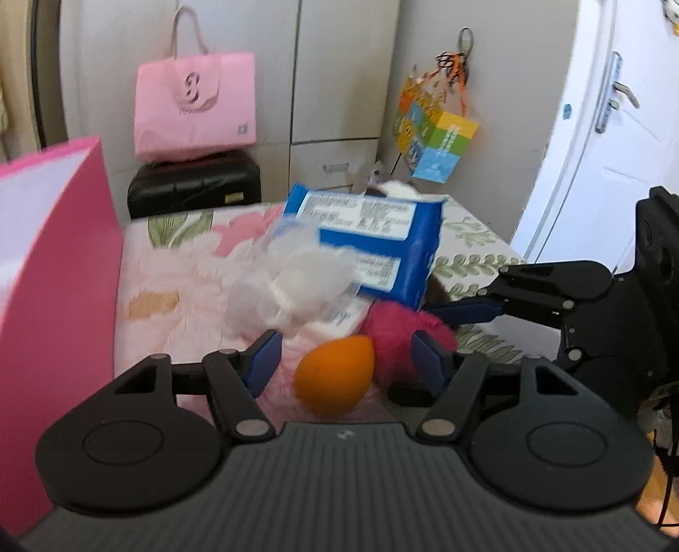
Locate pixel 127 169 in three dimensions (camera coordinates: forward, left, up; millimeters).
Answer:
(741, 630, 270)

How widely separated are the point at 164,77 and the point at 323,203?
27.11 inches

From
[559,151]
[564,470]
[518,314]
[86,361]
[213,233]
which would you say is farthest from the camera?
[559,151]

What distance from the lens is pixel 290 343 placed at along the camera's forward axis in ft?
0.67

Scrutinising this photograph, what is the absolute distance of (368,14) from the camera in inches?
30.52

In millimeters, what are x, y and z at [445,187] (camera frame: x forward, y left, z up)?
(835, -286, 207)

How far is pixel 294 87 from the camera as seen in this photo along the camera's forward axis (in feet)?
2.77

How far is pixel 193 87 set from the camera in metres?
0.63

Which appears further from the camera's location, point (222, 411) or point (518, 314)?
point (518, 314)

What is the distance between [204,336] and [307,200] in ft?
0.43

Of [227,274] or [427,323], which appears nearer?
[427,323]

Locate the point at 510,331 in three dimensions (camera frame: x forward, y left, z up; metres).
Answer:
(0.235, -0.140, -0.058)

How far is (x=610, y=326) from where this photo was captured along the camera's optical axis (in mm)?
125

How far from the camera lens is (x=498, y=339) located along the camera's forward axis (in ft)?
0.74

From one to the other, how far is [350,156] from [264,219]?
2.797ft

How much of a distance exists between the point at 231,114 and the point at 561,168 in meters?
0.79

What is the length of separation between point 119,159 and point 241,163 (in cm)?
39.1

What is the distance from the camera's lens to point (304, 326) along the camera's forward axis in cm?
19.5

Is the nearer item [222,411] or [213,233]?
[222,411]

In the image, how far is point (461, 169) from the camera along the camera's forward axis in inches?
30.16

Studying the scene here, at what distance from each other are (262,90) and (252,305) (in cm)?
84.3

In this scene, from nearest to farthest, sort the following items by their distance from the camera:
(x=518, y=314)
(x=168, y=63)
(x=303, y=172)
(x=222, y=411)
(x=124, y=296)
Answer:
1. (x=222, y=411)
2. (x=518, y=314)
3. (x=124, y=296)
4. (x=168, y=63)
5. (x=303, y=172)

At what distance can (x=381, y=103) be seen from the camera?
101.3cm
